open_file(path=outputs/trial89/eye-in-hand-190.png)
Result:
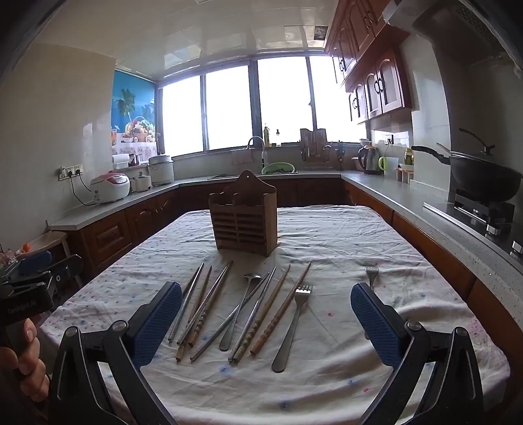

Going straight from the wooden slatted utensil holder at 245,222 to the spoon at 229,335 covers 9.9 inches.
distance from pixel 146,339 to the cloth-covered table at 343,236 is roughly 20.3 inches
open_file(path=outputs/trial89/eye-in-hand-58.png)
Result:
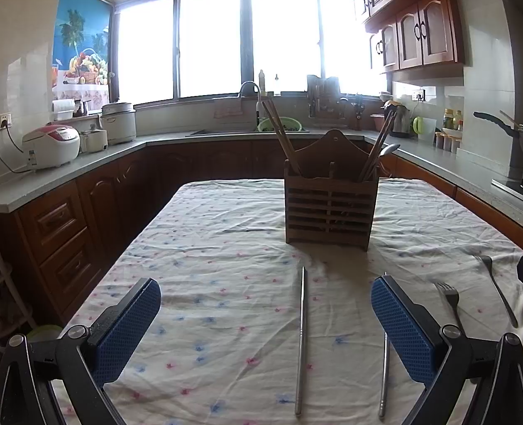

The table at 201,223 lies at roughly 20.0 inches from the camera.
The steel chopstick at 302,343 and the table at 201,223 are 13.2 inches apart.
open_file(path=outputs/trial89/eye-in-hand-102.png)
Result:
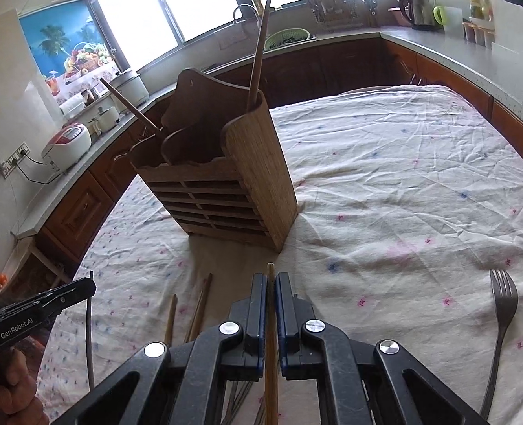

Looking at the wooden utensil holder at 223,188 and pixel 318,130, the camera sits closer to the wooden utensil holder at 223,188.
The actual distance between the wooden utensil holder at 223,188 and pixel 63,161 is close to 52.2 inches.
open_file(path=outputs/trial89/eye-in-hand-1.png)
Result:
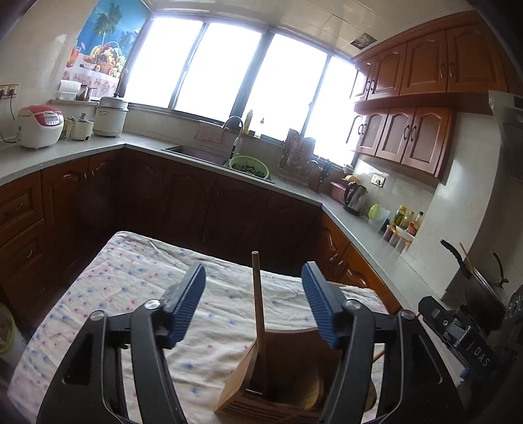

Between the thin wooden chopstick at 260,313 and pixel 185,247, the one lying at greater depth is pixel 185,247.
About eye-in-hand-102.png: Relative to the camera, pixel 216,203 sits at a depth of 8.8 inches.
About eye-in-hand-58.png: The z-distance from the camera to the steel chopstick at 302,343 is 9.3 inches.
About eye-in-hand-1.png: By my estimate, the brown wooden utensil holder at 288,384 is 6.3 inches from the camera.
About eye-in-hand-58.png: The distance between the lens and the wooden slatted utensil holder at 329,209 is 15.3 inches.
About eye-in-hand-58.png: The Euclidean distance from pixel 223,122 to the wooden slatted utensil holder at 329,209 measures 71.1 inches.
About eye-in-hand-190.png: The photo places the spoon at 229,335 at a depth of 9.4 inches.
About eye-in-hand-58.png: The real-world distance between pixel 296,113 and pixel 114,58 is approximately 73.6 inches.
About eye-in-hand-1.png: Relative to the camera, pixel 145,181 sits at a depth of 48.0 inches.
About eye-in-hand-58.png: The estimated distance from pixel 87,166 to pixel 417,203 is 50.2 inches.
